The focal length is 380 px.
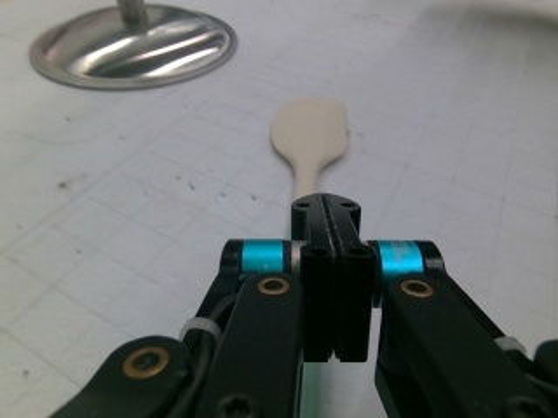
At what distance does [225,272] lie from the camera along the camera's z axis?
8.1 centimetres

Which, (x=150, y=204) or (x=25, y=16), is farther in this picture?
(x=25, y=16)

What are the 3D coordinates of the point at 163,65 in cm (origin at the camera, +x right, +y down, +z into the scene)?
(-7.9, -9.8, 25.9)

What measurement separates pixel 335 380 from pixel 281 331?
0.243ft

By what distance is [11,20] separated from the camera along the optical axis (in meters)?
0.32

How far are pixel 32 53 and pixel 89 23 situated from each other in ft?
0.17

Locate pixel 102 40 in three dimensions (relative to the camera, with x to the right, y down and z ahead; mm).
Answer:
(-127, -121, 272)

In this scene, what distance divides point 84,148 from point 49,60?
108 millimetres

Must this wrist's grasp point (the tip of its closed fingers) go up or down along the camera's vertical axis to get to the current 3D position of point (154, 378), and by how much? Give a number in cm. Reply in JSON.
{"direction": "down", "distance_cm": 1.6}

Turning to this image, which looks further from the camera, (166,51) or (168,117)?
(166,51)

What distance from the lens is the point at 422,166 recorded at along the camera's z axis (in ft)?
0.65

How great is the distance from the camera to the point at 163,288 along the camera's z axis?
0.468 feet

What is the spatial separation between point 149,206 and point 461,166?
160 mm

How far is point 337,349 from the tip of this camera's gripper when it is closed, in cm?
4.1

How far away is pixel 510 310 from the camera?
140 millimetres

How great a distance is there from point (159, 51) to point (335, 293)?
252mm

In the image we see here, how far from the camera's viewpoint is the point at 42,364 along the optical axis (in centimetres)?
12.1

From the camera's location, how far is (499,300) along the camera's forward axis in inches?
5.62

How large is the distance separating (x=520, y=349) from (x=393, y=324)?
20mm

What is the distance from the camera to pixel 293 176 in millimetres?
190

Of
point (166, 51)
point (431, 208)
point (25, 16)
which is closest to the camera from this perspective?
point (431, 208)

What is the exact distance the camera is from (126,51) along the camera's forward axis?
26.5 cm

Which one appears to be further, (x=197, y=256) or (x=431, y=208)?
(x=431, y=208)

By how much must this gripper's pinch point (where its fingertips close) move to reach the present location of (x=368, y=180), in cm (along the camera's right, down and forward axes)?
(3.3, -2.2, 7.6)

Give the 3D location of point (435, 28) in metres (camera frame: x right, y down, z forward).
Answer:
(0.143, -0.166, 0.342)

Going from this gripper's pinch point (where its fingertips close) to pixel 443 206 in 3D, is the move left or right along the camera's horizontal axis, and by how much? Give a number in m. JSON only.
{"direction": "right", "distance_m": 0.067}

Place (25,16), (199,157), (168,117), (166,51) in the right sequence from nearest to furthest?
(199,157), (168,117), (166,51), (25,16)
